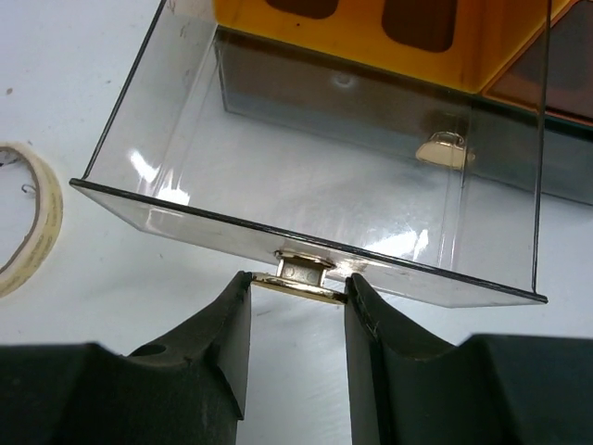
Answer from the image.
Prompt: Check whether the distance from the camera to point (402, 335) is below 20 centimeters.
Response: yes

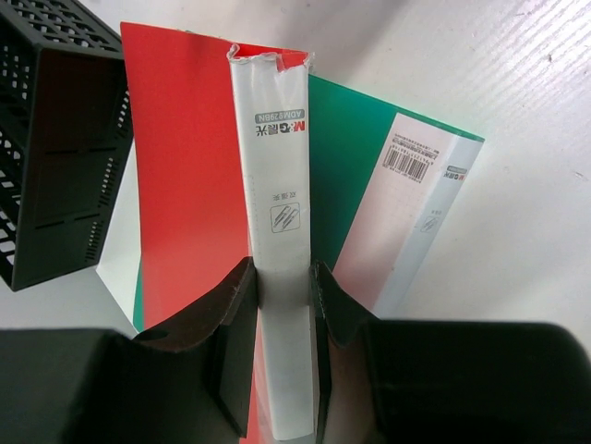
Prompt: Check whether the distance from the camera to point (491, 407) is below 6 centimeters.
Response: yes

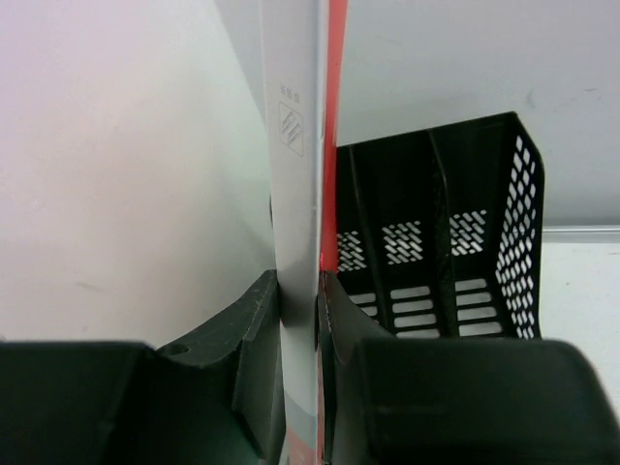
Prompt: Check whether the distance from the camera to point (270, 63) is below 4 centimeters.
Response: no

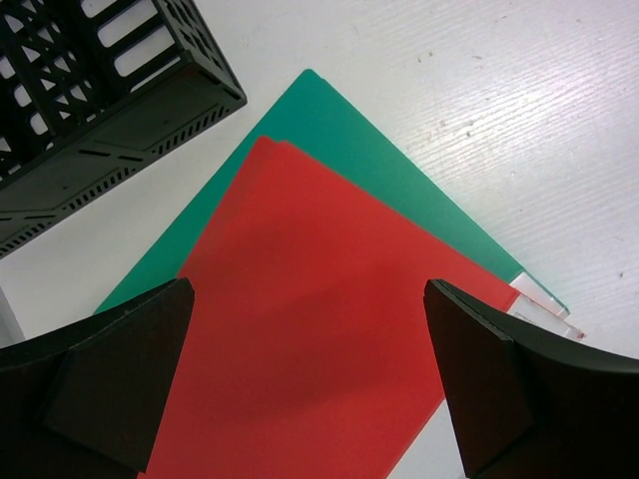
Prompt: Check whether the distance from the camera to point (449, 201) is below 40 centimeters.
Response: yes

